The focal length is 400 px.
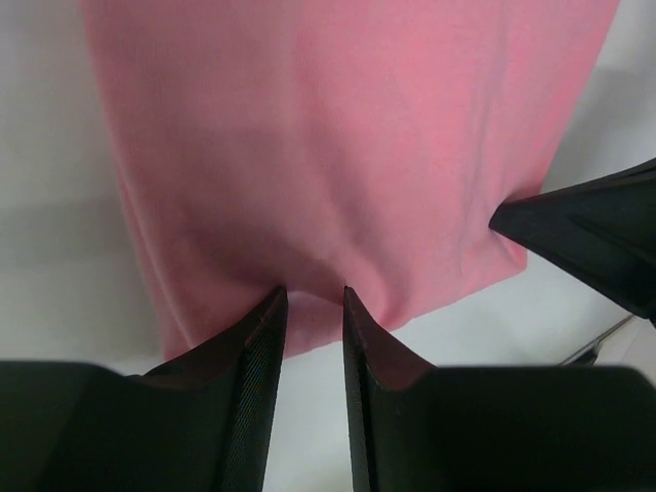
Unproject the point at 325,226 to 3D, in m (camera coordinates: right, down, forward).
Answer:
(-0.001, -0.008, 0.143)

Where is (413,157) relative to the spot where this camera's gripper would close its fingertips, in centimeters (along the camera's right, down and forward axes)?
(3.9, -5.2, 0.4)

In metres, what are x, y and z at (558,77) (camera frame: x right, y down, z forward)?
(0.108, -0.081, 0.187)

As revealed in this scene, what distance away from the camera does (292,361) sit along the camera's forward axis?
174 millimetres

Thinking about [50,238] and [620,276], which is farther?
[620,276]

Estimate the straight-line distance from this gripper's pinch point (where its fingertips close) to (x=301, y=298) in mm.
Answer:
7

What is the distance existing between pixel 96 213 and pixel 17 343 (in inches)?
1.61

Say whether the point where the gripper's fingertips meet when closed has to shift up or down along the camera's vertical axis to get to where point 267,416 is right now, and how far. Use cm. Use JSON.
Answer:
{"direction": "down", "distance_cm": 2.9}

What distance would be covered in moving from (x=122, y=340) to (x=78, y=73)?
7.5 cm

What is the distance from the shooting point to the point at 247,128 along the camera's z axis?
11.0 cm

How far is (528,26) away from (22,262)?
0.190 meters

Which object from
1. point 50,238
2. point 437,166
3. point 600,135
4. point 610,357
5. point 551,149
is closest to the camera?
point 50,238

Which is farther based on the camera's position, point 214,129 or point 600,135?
point 600,135

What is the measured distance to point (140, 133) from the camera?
0.095m

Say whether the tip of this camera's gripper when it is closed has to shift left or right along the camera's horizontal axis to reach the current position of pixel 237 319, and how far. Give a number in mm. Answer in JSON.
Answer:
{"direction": "left", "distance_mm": 25}

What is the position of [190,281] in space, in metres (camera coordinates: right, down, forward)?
(-0.042, 0.010, 0.121)

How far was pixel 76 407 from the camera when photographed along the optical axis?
0.110 ft

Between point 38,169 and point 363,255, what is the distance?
0.110 metres

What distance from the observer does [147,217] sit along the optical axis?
0.345 ft

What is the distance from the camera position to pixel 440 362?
26.5 centimetres

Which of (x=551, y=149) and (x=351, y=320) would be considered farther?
(x=551, y=149)

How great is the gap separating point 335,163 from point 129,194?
6.4 cm

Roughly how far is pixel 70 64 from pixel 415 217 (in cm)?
12.6

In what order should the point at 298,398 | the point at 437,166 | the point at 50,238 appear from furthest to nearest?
the point at 298,398
the point at 437,166
the point at 50,238

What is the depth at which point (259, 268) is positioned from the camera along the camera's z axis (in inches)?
5.36

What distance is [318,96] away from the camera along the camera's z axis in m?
0.119

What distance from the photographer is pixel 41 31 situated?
79 millimetres
